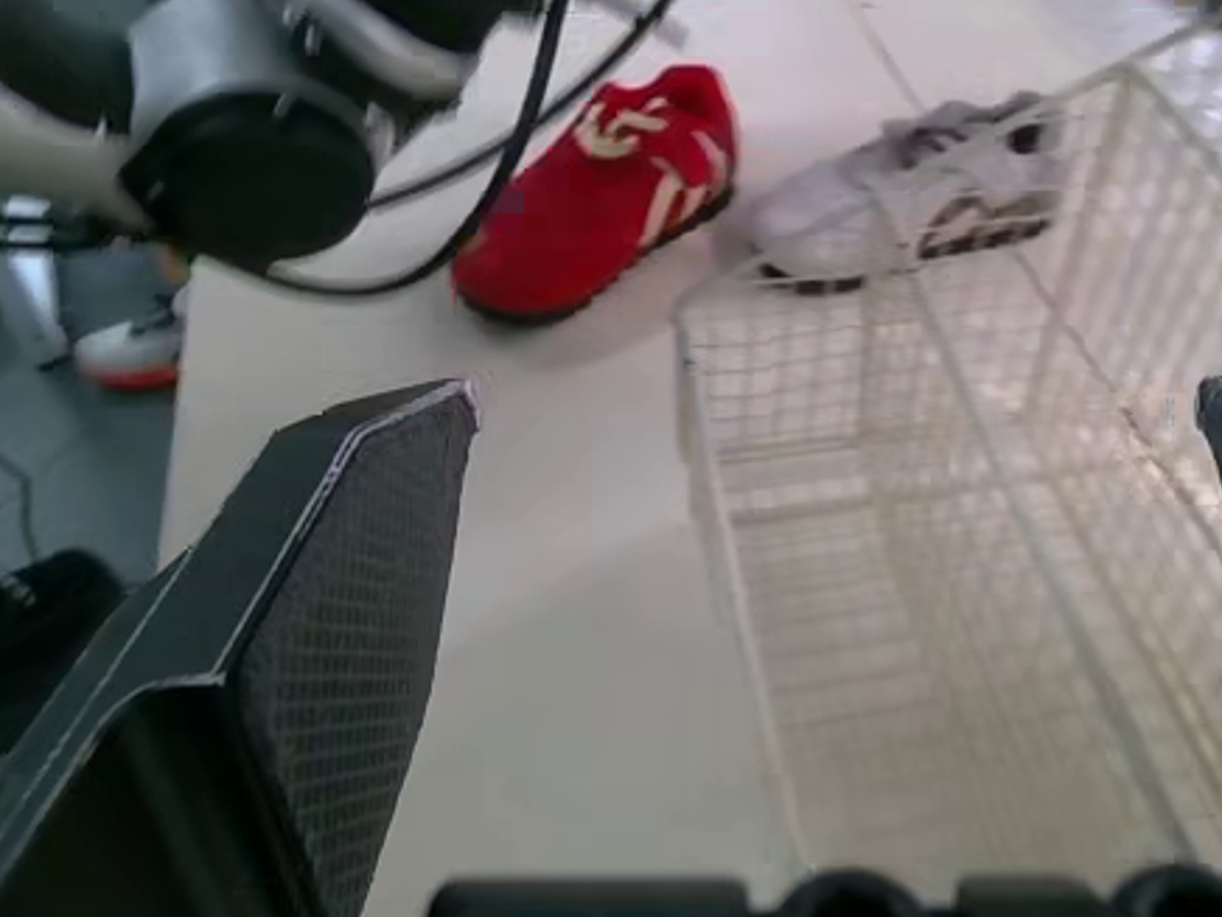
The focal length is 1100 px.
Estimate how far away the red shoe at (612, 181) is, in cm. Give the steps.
Real span: about 15.7 cm
Endpoints: (457, 291), (730, 99)
Apparent span = sqrt((730 - 457)^2 + (291 - 99)^2) = 334 px
Distance from the camera = focal length * real span / apparent span = 1100 * 15.7 / 334 = 51.7 cm
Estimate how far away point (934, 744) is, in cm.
36.3
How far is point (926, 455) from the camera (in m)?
0.429
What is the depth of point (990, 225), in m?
0.510
